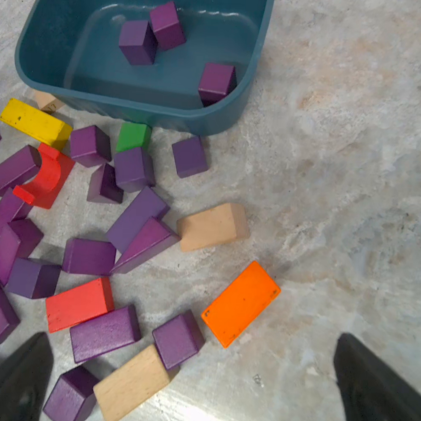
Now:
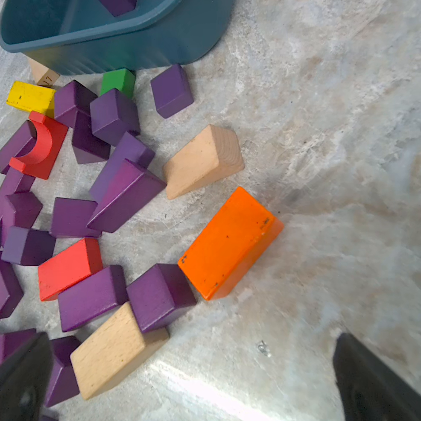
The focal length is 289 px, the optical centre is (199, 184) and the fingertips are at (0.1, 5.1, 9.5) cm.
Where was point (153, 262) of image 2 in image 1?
[167, 305]
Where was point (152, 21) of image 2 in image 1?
[202, 117]
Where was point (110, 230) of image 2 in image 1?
[124, 271]
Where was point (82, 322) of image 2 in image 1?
[95, 355]
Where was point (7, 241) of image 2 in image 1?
[10, 270]
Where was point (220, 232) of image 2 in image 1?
[238, 295]
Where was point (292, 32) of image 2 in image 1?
[293, 134]
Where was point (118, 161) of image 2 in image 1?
[142, 215]
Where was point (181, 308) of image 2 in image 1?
[198, 350]
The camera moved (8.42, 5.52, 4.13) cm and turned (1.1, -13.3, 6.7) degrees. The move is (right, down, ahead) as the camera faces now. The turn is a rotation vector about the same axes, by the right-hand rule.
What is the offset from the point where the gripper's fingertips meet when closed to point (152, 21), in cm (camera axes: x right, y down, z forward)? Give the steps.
In image 1: (202, 117)
Lens distortion: small
Corrected for the turn = (202, 117) rotated by (-1.1, 13.3, -6.7) degrees = (262, 117)
Disparity in x = 262 - 152 = 110 px
Pixels from centre = 262 - 199 = 63 px
Depth = (focal length × move right - pixels from centre × move ahead) / disparity = (289 × 8.42 - 63 × 4.13) / 110 = (2433.38 - 260.19) / 110 = 2173.19 / 110 = 19.8 cm
Right of the camera ≈ -3.2 cm
Down from the camera ≈ -10.5 cm
From the fingertips = (right, down, depth) - fingertips = (-3.2, -10.5, 19.8) - (0.1, 5.1, 9.5) = (-3.3, -15.6, 10.3) cm
Is that point where the fingertips would close? no
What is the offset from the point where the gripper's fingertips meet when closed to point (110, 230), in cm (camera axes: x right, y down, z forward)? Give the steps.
In image 1: (124, 271)
Lens distortion: small
Corrected for the turn = (124, 271) rotated by (-1.1, 13.3, -6.7) degrees = (203, 279)
Disparity in x = 203 - 110 = 93 px
Pixels from centre = 203 - 199 = 4 px
Depth = (focal length × move right - pixels from centre × move ahead) / disparity = (289 × 8.42 - 4 × 4.13) / 93 = (2433.38 - 16.52) / 93 = 2416.86 / 93 = 26.0 cm
Right of the camera ≈ -8.0 cm
Down from the camera ≈ 3.8 cm
From the fingertips = (right, down, depth) - fingertips = (-8.0, 3.8, 26.0) - (0.1, 5.1, 9.5) = (-8.1, -1.3, 16.5) cm
Is that point where the fingertips would close? no
